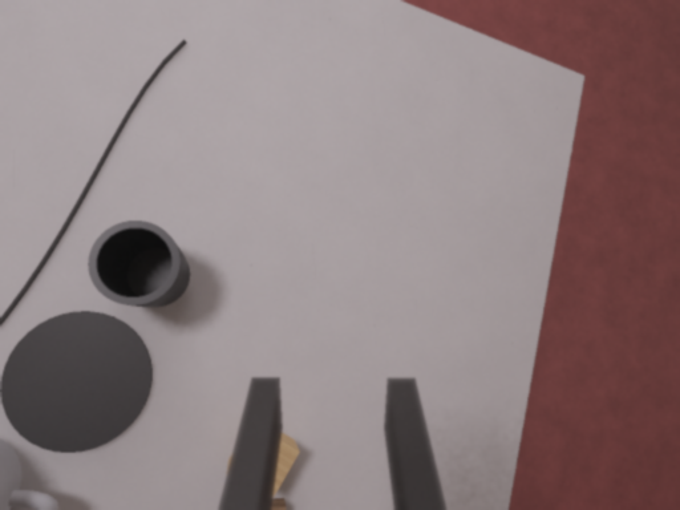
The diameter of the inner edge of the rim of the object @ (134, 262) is 0.046 m.
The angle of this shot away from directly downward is 15 deg.
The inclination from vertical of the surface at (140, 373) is 90 deg.
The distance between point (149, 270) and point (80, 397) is 0.105 m.
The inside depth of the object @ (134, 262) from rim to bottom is 0.071 m.
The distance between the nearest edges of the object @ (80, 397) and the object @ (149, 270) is 0.017 m.
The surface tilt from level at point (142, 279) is 0 deg.
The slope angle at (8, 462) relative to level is 82 deg.
